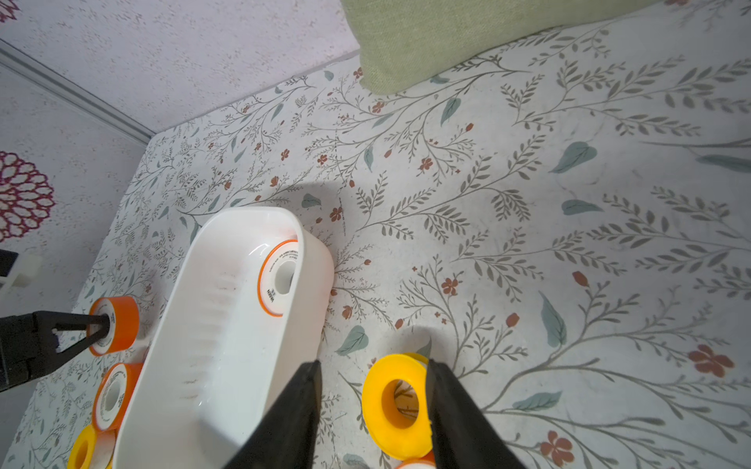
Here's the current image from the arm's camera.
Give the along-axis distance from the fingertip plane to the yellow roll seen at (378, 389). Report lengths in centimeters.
About 5.9 centimetres.

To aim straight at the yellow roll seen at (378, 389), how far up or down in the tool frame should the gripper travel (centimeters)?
9.3 centimetres down.

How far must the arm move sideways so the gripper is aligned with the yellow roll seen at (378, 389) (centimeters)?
0.4 centimetres right.

